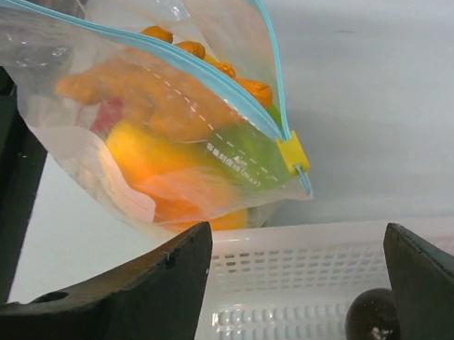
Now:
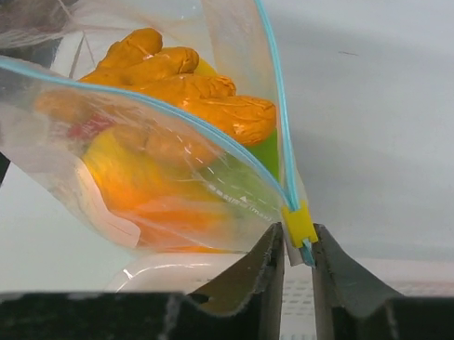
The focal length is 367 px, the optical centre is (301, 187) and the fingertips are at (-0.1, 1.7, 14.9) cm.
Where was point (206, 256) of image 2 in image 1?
[231, 232]
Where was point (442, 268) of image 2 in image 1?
[448, 223]
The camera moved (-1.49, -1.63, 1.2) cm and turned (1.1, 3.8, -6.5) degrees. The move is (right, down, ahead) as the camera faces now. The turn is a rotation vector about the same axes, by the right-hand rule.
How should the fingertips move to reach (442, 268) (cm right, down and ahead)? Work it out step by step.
Match in image 1: (448, 223)
Lens distortion: small
Corrected for the turn = (448, 223) rotated by (-1.1, -3.8, 6.5) degrees = (416, 244)
Shift in x = 416 − 442 = -26 px
Pixels from centre = 416 − 301 = 115 px
Depth = (focal length × move right − pixels from centre × move ahead) / shift = (367 × (-1.49) − 115 × 1.2) / (-26) = (-546.83 − 138) / (-26) = -684.83 / (-26) = 26.3 cm
Right of the camera = (x − centre x) × depth / focal length = (442 − 301) × 26.3 / 367 = 10.1 cm
Down from the camera = (y − centre y) × depth / focal length = (268 − 187) × 26.3 / 367 = 5.8 cm
Offset = (right, down, depth) − fingertips = (10.1, 5.8, 26.3) − (-0.1, 1.7, 14.9) = (10.2, 4.1, 11.4) cm
Would closing now pinch that exact spot? no
